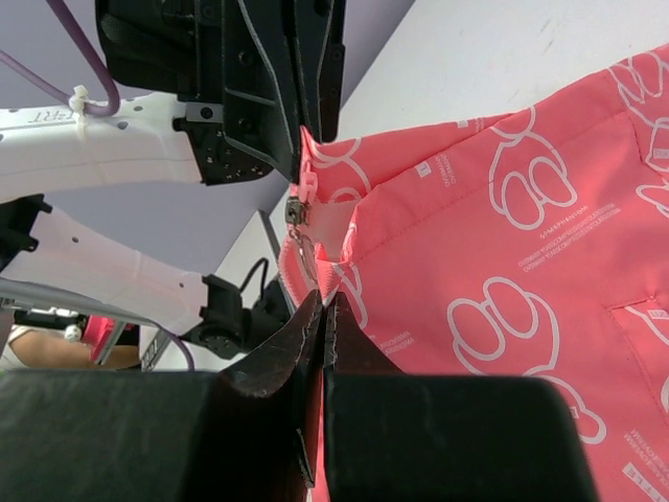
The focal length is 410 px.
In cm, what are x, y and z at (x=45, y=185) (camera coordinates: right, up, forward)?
(-22.5, 4.8, 30.7)

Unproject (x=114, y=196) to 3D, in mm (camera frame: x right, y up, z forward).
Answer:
(-392, 90, 700)

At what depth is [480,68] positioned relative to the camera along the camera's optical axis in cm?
47.1

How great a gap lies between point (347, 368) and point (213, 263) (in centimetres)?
81.4

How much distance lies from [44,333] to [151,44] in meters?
1.515

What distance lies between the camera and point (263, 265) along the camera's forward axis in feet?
2.290

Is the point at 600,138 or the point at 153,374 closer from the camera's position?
the point at 153,374

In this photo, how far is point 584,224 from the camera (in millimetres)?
236

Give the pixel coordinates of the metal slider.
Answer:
(298, 210)

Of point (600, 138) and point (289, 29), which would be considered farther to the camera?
point (600, 138)

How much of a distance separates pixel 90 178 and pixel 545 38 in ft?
1.447

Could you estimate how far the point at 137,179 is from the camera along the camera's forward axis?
31.7 cm

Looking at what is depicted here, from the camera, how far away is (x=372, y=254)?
0.184 metres

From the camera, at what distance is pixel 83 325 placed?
4.605 ft

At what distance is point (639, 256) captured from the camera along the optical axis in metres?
0.238

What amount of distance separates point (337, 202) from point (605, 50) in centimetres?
33.9

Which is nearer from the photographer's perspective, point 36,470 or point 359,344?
point 36,470

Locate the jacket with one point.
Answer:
(523,260)

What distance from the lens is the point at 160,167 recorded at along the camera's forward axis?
311mm
